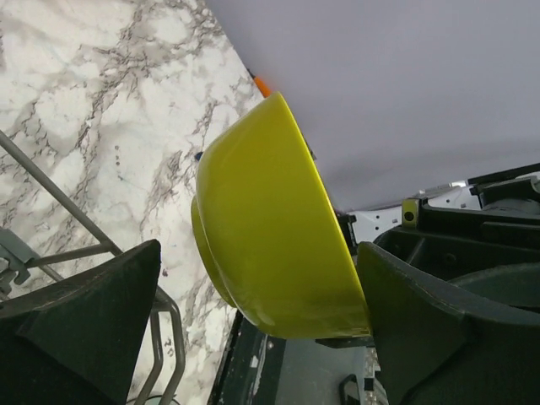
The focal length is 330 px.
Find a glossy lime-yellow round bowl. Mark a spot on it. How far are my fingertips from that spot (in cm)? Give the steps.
Where the fingertips would meet: at (257, 248), depth ~ 14.9 cm
Glossy lime-yellow round bowl: at (271, 240), depth ~ 11.2 cm
Forward = object depth - fingertip depth = 11.2 - 14.9 = -3.7 cm
Right of the fingertips ~ 0.6 cm
Down from the fingertips ~ -0.7 cm
Total distance = sqrt(forward**2 + right**2 + down**2) = sqrt((-3.7)**2 + 0.6**2 + (-0.7)**2) = 3.8 cm
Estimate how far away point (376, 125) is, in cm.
75.0
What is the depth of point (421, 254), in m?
0.18
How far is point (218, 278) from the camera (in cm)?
13.7
